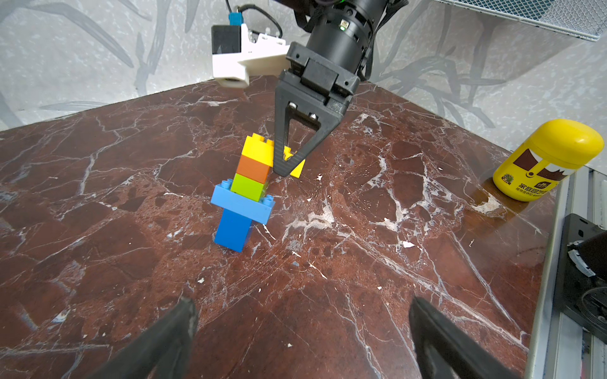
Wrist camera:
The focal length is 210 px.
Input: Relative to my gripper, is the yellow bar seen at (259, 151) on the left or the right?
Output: It's left for the yellow bar seen at (259, 151).
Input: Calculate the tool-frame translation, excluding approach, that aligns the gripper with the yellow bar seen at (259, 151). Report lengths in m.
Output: You'd move 0.044 m to the left and 0.021 m up.
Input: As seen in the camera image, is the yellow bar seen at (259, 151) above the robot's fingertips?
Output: Yes.
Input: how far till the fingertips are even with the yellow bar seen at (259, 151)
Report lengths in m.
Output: I'd say 0.148 m.
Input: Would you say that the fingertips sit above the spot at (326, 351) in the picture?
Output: Yes.
